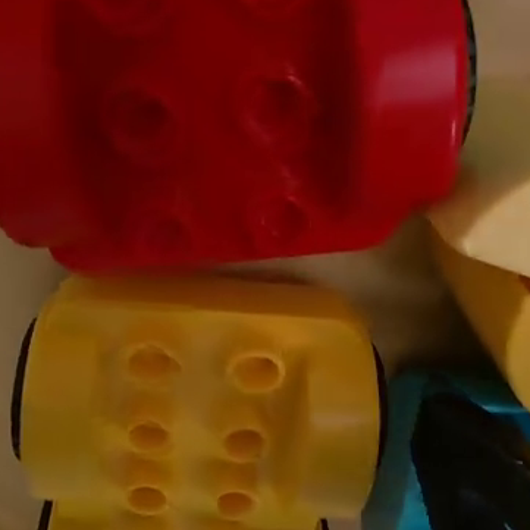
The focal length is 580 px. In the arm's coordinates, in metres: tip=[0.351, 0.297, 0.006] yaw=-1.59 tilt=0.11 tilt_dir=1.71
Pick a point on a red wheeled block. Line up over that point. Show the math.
Red wheeled block: at (206, 100)
Spot straight below the gripper: (185, 423)
Error right in the picture ~ 0.003 m
Error up in the picture ~ 0.055 m
Picture right, in the arm's axes = (cos(yaw), sin(yaw)) = (cos(-1.59), sin(-1.59)) = (-0.019, -1.000)
Picture up, in the arm's axes = (-sin(yaw), cos(yaw)) = (1.000, -0.019)
Move = error right * picture right + error up * picture up = 0.003 * (-0.019, -1.000) + 0.055 * (1.000, -0.019) = (0.055, -0.004) m
Target = tip + move = (0.351, 0.297) + (0.055, -0.004) = (0.406, 0.293) m
Distance to move = sqrt(0.055**2 + (-0.004)**2) = 0.055 m
Lined up before the move (within 0.02 m)? 0.055 >= 0.02, so no
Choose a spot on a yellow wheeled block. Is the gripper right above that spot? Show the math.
Yellow wheeled block: at (197, 394)
Spot straight below the gripper: (185, 423)
Error right in the picture ~ 0.002 m
Error up in the picture ~ 0.008 m
Picture right, in the arm's axes = (cos(yaw), sin(yaw)) = (cos(-1.59), sin(-1.59)) = (-0.019, -1.000)
Picture up, in the arm's axes = (-sin(yaw), cos(yaw)) = (1.000, -0.019)
Move = error right * picture right + error up * picture up = 0.002 * (-0.019, -1.000) + 0.008 * (1.000, -0.019) = (0.008, -0.002) m
Target = tip + move = (0.351, 0.297) + (0.008, -0.002) = (0.359, 0.295) m
Distance to move = sqrt(0.008**2 + (-0.002)**2) = 0.008 m
Lined up (within 0.02 m)? 0.008 < 0.02, so yes
